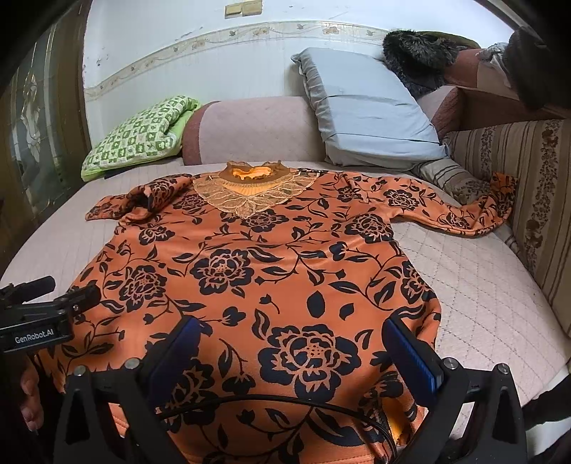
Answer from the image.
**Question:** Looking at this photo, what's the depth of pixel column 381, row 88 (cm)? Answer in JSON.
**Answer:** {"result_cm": 53.0}

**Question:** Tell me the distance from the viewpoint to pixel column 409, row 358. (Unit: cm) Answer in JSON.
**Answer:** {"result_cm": 7.6}

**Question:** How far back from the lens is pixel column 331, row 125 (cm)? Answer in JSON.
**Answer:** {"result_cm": 50.5}

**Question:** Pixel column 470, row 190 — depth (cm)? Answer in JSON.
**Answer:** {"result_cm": 40.7}

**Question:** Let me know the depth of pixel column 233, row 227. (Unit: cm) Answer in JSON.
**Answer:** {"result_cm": 32.5}

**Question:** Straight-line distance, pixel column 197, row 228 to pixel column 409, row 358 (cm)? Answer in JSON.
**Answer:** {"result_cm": 32.5}

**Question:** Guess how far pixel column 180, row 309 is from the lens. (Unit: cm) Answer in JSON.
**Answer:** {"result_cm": 19.2}

